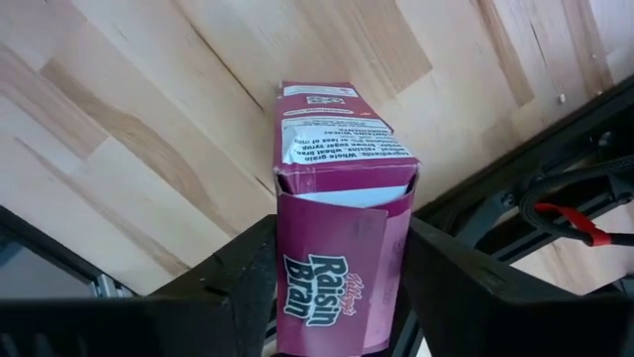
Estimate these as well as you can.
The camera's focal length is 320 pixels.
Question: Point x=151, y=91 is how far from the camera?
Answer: 18.7 centimeters

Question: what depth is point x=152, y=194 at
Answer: 22.0 centimeters

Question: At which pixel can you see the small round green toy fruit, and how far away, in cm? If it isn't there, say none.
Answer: none

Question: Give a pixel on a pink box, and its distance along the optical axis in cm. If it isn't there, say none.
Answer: x=337, y=199, 8.4 centimeters

